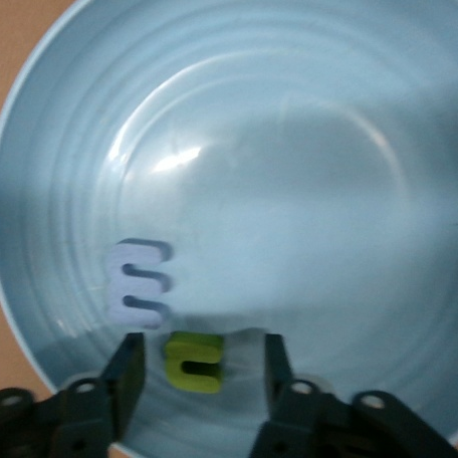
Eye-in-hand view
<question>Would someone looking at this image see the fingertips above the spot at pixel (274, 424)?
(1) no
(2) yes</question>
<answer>(2)</answer>
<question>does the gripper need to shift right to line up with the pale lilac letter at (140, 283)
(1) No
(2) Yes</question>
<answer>(1)</answer>
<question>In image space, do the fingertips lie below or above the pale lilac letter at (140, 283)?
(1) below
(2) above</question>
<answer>(1)</answer>
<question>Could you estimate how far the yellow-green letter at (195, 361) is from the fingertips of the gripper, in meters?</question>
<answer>0.005 m</answer>
